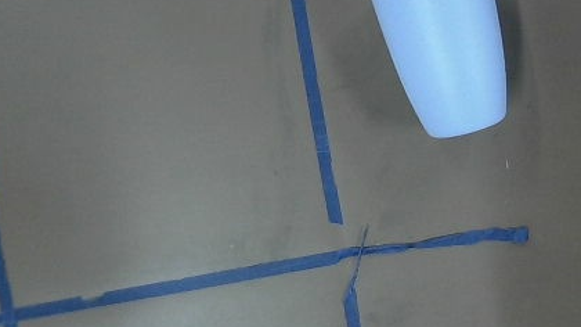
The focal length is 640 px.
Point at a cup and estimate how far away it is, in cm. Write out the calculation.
Pixel: (436, 10)
Opposite edges: (394, 64), (499, 34)
Apparent size = √((499 − 394)² + (64 − 34)²) = 109 px
True size ≈ 6.8 cm
Depth = focal length × true size ÷ apparent size = 640 × 6.8 ÷ 109 = 39.9 cm
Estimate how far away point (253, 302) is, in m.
0.464
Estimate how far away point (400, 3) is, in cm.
39.5
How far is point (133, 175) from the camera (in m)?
0.459
